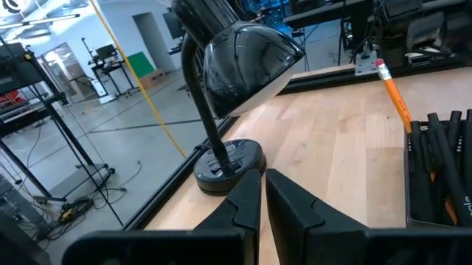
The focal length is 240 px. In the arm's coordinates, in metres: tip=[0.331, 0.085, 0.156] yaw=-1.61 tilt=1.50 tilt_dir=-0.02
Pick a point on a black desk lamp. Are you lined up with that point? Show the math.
Black desk lamp: pixel (236, 66)
Going straight down, the gripper lands: below the picture
Gap right in the picture ≈ -0.004 m
Gap up in the picture ≈ 0.175 m
Picture right, in the arm's axes = (cos(yaw), sin(yaw)) = (cos(-1.61), sin(-1.61)) = (-0.039, -0.999)
Picture up, in the arm's axes = (-sin(yaw), cos(yaw)) = (0.999, -0.039)
Move = gap right × picture right + gap up × picture up = -0.004 × (-0.039, -0.999) + 0.175 × (0.999, -0.039) = (0.175, -0.003) m
Goal = tip + move = (0.331, 0.085) + (0.175, -0.003) = (0.506, 0.082) m
Distance to move = √(0.175² + (-0.003)²) = 0.175 m
Lined up (within 0.02 m)? 0.175 ≥ 0.02, so no
